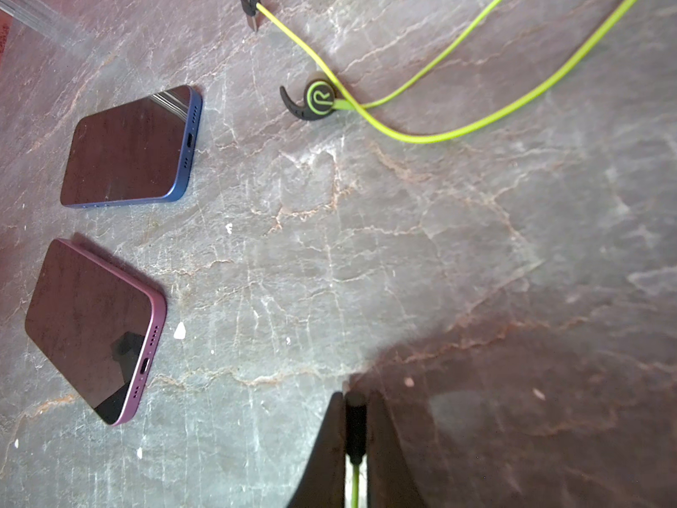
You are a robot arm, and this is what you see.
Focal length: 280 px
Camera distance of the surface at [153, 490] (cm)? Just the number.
15.0

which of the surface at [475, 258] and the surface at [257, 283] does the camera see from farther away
surface at [257, 283]

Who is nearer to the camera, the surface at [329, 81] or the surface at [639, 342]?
surface at [639, 342]

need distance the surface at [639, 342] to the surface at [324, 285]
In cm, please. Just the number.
10.0

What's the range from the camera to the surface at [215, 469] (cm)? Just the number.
13.4

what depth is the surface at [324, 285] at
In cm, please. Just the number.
12.2

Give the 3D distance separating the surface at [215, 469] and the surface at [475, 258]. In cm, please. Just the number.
14.2

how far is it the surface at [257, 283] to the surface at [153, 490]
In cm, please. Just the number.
11.2

